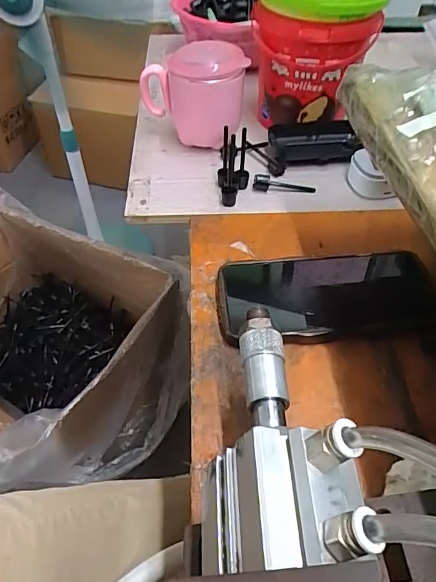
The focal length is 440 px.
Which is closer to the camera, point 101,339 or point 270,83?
point 270,83

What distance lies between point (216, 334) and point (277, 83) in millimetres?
299

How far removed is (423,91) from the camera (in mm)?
256

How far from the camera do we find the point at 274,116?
1.673ft

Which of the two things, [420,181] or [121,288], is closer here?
[420,181]

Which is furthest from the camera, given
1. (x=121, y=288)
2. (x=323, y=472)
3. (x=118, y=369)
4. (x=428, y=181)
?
(x=121, y=288)

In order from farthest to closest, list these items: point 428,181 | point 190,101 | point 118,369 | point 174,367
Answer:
point 174,367 > point 118,369 > point 190,101 > point 428,181

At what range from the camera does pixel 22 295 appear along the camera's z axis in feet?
3.319

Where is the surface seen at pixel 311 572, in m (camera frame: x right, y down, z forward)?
(0.029, 0.088, 0.138)

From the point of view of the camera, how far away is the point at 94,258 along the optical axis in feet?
2.723

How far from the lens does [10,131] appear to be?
66.03 inches

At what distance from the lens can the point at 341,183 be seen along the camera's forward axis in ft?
1.533

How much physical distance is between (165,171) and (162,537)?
365mm

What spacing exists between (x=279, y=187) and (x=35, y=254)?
691 mm

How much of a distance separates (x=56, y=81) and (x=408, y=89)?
1.004 m

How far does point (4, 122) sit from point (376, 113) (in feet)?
5.627

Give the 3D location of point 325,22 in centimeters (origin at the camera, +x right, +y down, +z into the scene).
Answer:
(10.1, -25.3, 41.6)

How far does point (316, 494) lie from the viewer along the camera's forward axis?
166 millimetres

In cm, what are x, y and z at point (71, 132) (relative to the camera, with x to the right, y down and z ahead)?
(-35.1, -37.8, 105.5)

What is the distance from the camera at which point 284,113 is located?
19.72 inches

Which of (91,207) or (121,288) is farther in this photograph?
(91,207)

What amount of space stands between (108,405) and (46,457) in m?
0.104

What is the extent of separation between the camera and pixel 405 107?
257mm
